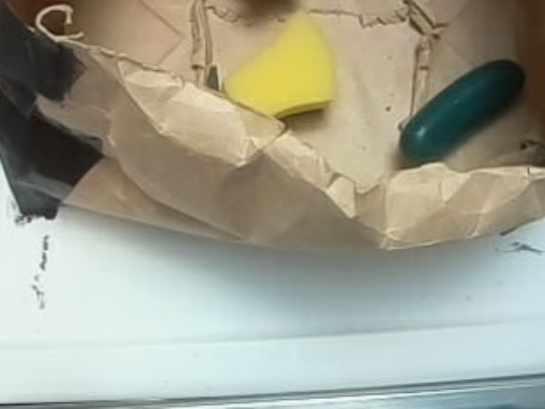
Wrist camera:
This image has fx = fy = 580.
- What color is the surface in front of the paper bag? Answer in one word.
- White
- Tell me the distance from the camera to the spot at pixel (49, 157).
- 9.0 inches.
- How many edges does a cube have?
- Twelve edges
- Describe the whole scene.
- A crumpled brown paper bag lies open on a white surface that has a few dark marks on it. Inside the bag are a yellow wedge-like piece and a smooth, dark green elongated object with rounded ends.
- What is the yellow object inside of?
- A brown paper bag
